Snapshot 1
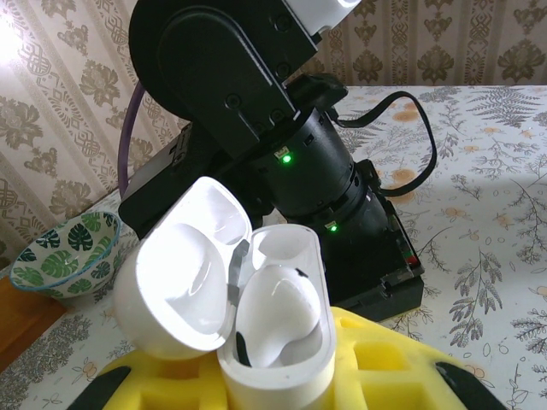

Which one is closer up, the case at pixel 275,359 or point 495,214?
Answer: The case at pixel 275,359
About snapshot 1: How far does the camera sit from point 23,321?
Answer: 35 centimeters
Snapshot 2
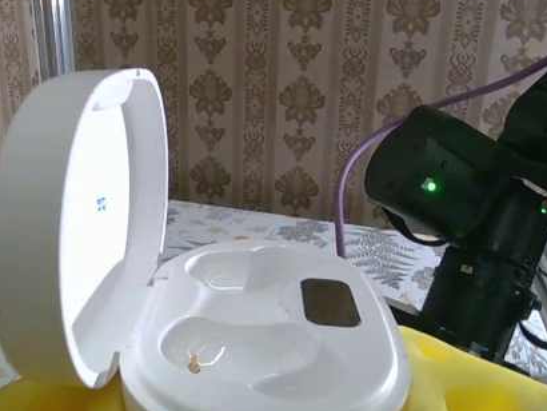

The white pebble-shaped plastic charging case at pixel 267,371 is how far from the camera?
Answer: 7 centimeters
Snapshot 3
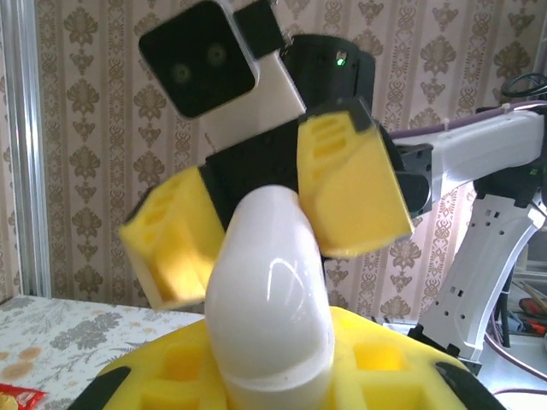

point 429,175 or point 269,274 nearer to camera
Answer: Point 269,274
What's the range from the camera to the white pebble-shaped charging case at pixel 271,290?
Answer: 5 centimeters
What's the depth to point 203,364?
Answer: 6 centimeters
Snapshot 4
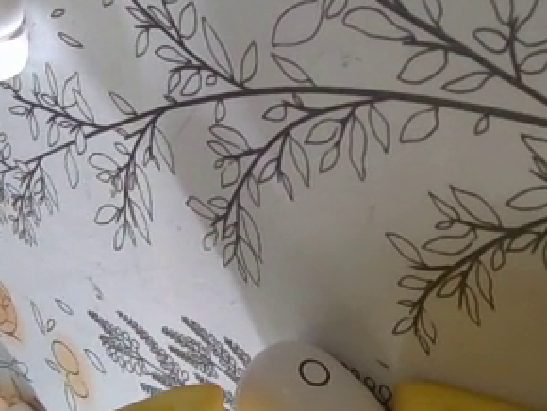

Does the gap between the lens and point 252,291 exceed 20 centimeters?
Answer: No
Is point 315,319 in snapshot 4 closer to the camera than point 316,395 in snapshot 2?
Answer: No
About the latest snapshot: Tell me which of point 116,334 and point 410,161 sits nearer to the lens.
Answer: Point 410,161
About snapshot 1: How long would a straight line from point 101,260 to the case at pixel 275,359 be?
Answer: 35 centimeters
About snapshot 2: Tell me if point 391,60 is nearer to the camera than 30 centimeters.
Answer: No
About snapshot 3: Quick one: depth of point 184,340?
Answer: 7 centimeters
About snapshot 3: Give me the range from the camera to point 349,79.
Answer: 23 centimeters
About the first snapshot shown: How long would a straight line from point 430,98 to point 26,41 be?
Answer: 64 centimeters
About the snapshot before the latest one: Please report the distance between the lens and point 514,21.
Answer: 62 centimeters
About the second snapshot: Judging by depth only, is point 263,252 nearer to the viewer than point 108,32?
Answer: Yes
